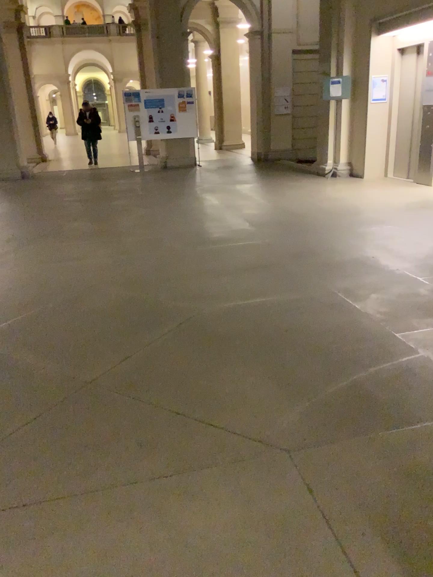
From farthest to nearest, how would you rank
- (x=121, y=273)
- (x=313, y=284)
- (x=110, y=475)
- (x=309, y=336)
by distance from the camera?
(x=121, y=273), (x=313, y=284), (x=309, y=336), (x=110, y=475)

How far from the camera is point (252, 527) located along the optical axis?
163cm

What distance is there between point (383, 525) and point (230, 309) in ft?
6.55

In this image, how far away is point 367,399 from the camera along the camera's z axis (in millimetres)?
2301

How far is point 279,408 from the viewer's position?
89.4 inches

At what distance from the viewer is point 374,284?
3740mm

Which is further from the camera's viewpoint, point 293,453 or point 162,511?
point 293,453

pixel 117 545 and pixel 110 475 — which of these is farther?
pixel 110 475

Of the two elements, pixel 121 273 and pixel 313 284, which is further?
pixel 121 273

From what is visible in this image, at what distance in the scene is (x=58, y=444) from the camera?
2.10 metres

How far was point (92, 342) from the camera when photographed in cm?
303

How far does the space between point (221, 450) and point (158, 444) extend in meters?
0.28

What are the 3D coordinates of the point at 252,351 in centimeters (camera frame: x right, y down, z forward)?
(22, 41, 282)

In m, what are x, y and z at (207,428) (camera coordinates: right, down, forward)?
(-0.04, 0.66, 2.16)

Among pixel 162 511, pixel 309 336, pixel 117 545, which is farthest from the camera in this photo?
pixel 309 336

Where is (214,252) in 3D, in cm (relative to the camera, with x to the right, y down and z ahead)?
(-1, -30, 480)

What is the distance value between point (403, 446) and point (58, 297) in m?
2.79

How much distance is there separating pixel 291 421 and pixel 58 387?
1.24 meters

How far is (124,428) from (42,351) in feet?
3.36

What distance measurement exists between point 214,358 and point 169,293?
1.15 m

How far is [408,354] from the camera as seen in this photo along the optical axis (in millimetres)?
2691

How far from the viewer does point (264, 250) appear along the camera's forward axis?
4793 millimetres

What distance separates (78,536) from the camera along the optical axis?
5.35ft
